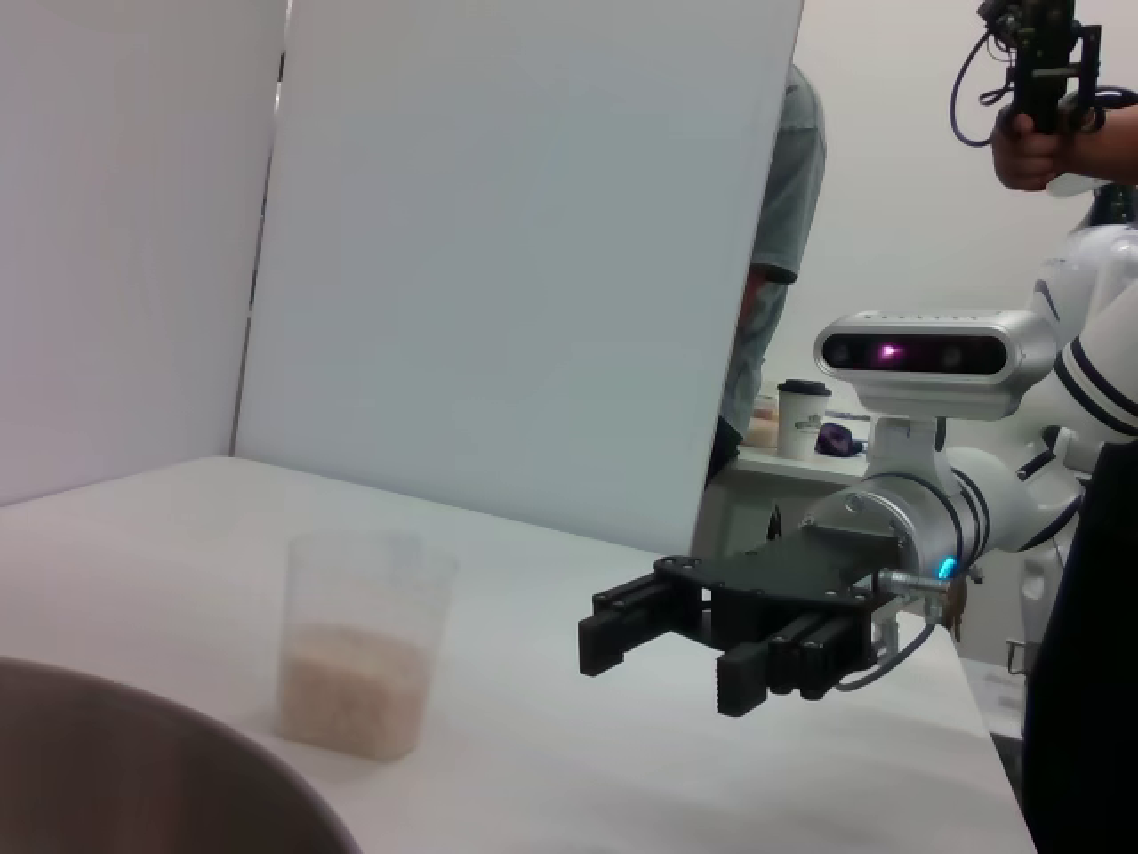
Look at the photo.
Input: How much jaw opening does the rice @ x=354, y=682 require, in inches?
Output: About 2.3 inches across.
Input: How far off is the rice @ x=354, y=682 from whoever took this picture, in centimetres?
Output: 42.7 centimetres or so.
